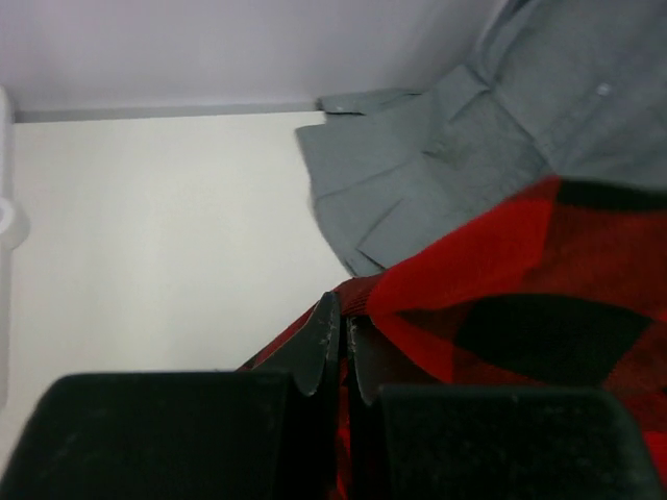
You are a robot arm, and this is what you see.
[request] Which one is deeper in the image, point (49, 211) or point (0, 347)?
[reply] point (49, 211)
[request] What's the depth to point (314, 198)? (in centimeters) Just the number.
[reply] 50.7
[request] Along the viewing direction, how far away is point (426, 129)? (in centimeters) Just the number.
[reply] 58.7
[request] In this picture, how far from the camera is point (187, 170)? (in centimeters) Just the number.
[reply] 49.2
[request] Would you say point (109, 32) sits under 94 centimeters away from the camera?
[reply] yes
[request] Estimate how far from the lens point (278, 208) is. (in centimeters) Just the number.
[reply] 49.3
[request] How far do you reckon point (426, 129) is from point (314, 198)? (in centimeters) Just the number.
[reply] 20.8
